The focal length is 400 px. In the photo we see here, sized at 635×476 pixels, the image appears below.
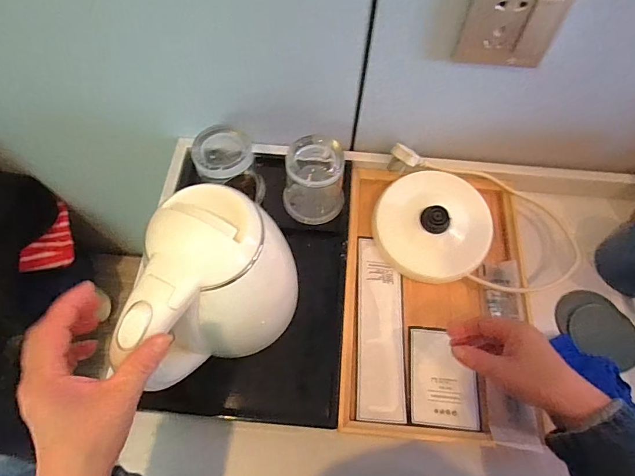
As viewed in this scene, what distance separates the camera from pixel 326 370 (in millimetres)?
439

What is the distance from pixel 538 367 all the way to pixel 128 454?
40.9 centimetres

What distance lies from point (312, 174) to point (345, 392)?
0.247 meters

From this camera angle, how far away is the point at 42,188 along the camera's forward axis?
67.6 cm

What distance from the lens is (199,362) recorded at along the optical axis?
412mm

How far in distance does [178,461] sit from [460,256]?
39.8 cm

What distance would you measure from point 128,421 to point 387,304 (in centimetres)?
31.1

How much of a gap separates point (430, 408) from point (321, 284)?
19.3 cm

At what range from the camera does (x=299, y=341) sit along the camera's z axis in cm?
45.4

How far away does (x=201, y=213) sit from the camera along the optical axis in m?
0.315

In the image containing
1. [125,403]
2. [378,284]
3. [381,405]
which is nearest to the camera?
[125,403]

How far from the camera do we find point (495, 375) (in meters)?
0.359

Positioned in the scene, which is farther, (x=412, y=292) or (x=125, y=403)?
(x=412, y=292)

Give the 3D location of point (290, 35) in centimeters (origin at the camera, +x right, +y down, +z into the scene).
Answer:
(-5.4, -41.2, 82.0)

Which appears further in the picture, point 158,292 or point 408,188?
point 408,188

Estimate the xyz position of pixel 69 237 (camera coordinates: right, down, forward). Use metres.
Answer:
(-0.440, -0.002, 0.714)

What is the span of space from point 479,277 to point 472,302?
1.46 inches

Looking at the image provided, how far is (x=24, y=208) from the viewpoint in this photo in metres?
0.649

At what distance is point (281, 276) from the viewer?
1.370 ft

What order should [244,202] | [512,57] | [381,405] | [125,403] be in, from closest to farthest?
[125,403] < [244,202] < [512,57] < [381,405]

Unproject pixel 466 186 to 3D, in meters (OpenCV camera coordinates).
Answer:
(0.195, -0.067, 0.526)

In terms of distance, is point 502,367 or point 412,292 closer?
point 502,367

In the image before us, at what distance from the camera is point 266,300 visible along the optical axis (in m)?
0.411
